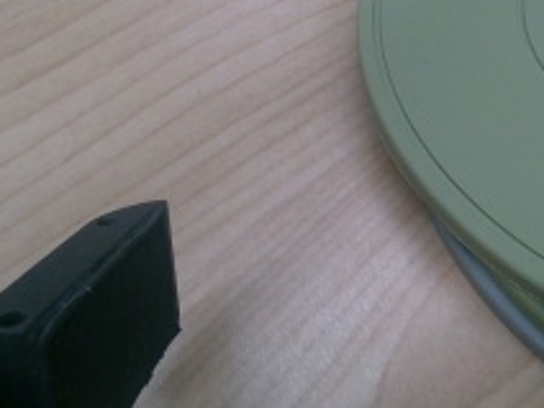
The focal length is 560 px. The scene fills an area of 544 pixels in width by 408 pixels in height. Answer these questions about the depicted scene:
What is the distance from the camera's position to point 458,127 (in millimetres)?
101

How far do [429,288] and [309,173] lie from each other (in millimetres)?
38

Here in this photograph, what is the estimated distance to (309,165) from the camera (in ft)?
0.428

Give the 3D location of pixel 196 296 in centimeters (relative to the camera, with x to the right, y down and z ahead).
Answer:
(-1.5, 1.9, 11.8)

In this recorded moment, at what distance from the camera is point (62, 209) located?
13.2 centimetres

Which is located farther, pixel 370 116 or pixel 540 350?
pixel 370 116

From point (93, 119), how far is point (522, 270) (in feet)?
0.345

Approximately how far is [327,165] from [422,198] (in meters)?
0.023

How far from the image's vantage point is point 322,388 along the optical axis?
106 millimetres

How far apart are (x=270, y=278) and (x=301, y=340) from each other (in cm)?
1.5

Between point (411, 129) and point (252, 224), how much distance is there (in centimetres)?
4.1

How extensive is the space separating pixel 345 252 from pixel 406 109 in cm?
3.4

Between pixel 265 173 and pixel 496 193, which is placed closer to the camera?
pixel 496 193

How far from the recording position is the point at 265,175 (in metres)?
0.130

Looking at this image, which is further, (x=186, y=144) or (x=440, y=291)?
(x=186, y=144)

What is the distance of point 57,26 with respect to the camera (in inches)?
6.30

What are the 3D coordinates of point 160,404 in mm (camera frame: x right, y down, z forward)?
(-20, 37, 109)

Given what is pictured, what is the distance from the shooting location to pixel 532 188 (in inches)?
4.17

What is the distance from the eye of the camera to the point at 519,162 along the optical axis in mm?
103

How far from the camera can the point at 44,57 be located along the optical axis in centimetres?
15.5

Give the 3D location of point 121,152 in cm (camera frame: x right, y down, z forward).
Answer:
(-3.4, -1.2, 13.8)
